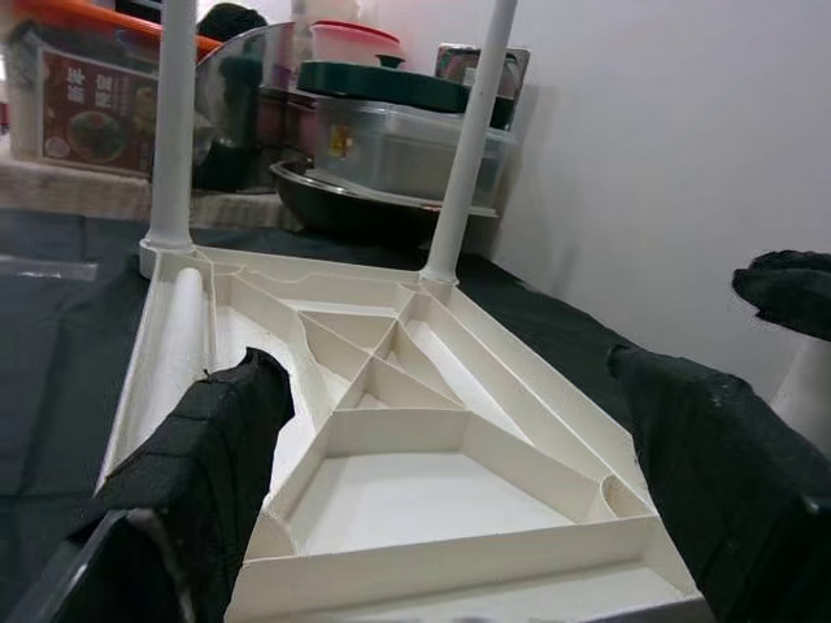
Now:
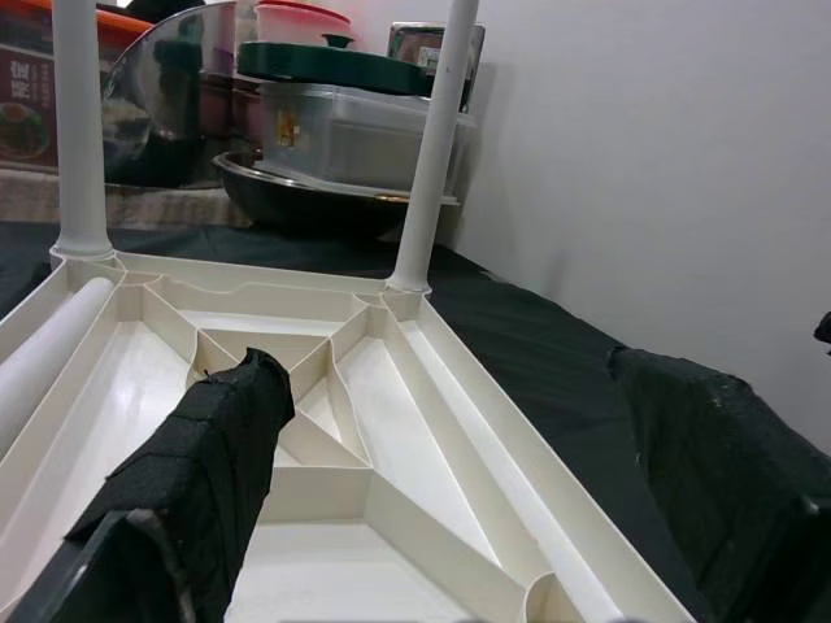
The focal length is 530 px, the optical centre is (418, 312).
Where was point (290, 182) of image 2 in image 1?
[340, 190]
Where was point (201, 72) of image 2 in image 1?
[261, 86]
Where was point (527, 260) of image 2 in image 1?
[561, 271]
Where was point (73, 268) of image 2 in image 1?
[165, 259]
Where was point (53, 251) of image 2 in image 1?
[144, 244]
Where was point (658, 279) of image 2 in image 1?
[688, 293]
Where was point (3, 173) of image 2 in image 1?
[83, 174]
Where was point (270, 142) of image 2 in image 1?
[322, 152]
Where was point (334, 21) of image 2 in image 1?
[384, 41]
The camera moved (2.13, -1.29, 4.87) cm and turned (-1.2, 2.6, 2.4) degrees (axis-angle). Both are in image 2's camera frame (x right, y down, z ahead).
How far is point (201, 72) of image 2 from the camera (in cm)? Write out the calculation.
In image 1: (261, 86)
Lens distortion: small
With the camera's turn undone = (261, 86) rotated by (1.2, -2.6, -2.4) degrees = (223, 77)
Disparity in x = 223 - 201 = 22 px
Pixels from centre = 223 - 418 = -195 px
Depth = (focal length × move right - pixels from centre × move ahead) / disparity = (530 × 2.13 - (-195) × 4.87) / 22 = (1128.9 - (-949.65)) / 22 = 2078.55 / 22 = 94.5 cm
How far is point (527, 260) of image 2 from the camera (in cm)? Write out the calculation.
In image 1: (561, 271)
Lens distortion: small
With the camera's turn undone = (561, 271) rotated by (1.2, -2.6, -2.4) degrees = (534, 255)
Disparity in x = 534 - 527 = 7 px, too small to triangulate
Depth by eye ≈ 79.6 cm
